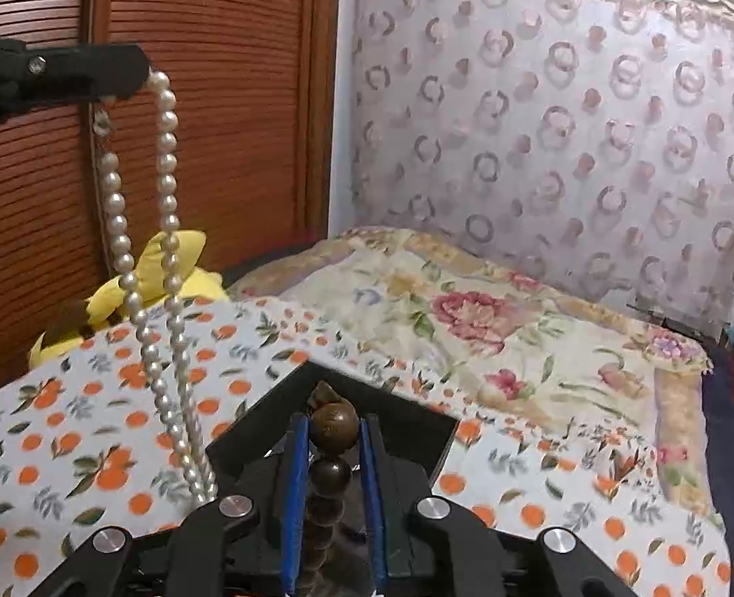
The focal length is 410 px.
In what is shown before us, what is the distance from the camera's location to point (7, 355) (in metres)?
0.629

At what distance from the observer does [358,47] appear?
1977 millimetres

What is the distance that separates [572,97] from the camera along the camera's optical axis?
1.579 meters

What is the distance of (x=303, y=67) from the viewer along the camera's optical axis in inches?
45.19

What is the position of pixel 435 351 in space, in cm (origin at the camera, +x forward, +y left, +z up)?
(92.7, -15.8, -12.1)

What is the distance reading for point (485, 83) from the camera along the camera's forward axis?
1.758 metres

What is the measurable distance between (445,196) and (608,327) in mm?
1206

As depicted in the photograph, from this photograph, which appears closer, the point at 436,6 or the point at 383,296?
the point at 383,296

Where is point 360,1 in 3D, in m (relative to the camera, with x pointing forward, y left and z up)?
(1.849, -0.005, 1.649)

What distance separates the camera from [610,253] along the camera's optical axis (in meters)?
1.748

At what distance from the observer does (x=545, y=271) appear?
1.958 m

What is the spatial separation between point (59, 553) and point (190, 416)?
190 millimetres

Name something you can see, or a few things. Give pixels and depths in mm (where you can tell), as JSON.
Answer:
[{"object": "wooden bead bracelet", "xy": [328, 477]}, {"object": "pearl necklace", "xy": [165, 249]}, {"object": "bed", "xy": [503, 303], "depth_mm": 1188}]

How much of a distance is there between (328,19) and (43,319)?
5.966 feet

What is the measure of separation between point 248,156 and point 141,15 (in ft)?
1.731

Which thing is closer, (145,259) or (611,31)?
(145,259)

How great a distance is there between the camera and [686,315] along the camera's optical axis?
158.7cm

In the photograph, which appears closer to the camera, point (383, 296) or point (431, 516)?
point (431, 516)
